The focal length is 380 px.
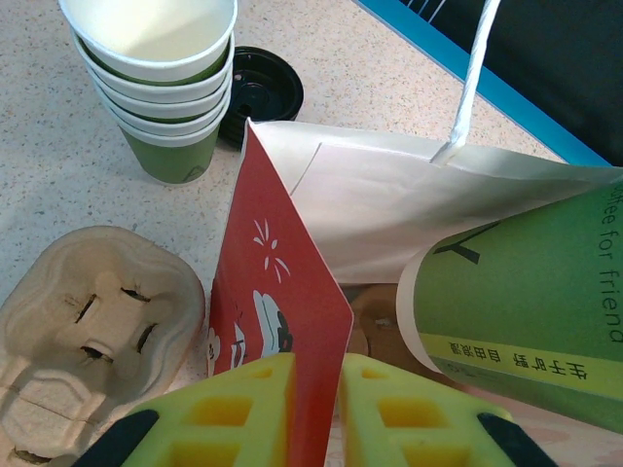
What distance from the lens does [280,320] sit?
117 millimetres

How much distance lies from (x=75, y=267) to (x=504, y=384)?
0.243 meters

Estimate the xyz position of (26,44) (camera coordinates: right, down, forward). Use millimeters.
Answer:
(-271, -180, 357)

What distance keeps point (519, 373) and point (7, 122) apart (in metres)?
0.421

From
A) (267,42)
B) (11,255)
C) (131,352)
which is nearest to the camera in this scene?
(131,352)

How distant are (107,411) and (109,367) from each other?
0.138 feet

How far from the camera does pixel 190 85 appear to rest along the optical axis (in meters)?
0.209

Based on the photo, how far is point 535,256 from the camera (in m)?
0.112

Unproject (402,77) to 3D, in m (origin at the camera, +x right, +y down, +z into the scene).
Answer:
(0.114, -0.194, 0.471)

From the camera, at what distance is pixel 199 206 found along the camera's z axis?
1.160 feet

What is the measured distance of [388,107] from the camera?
1.476 feet

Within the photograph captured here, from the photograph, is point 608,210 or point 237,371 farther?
point 608,210

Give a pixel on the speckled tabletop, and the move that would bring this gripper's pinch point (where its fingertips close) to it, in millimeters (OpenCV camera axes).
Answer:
(58,175), offset (-223, -85, 236)

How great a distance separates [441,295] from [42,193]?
13.21 inches

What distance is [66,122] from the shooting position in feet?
1.130

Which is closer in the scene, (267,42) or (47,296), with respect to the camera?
(47,296)

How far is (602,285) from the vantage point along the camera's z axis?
9.3 cm

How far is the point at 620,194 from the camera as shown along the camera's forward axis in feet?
0.333
